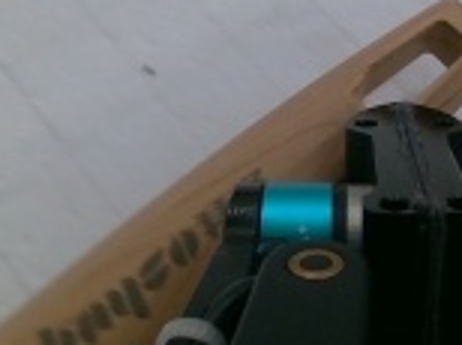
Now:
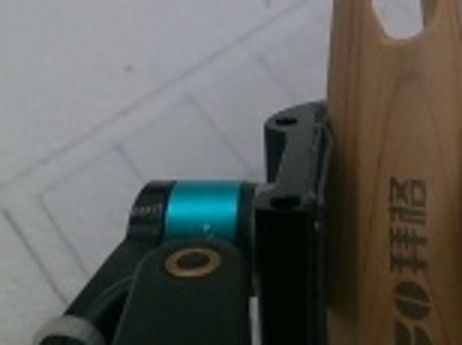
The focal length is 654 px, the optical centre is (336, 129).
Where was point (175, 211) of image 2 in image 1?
on the gripper
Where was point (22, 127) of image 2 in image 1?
out of view
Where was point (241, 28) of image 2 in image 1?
out of view
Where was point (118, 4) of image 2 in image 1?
out of view
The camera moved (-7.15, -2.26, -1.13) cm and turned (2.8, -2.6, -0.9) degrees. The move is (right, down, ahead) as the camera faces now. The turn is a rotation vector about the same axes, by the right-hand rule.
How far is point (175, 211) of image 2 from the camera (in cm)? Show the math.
Same point in image 1: it moves with the camera, so can't triangulate
Depth by eye ≈ 8.2 cm
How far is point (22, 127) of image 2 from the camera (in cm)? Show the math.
Same point in image 1: out of view, so can't triangulate
Depth by eye ≈ 14.8 cm
